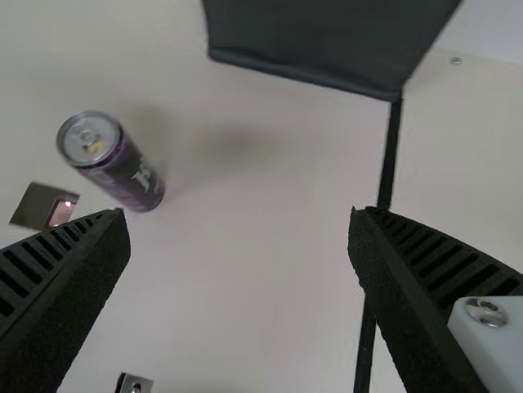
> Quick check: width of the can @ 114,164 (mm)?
55
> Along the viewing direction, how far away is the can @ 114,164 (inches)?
11
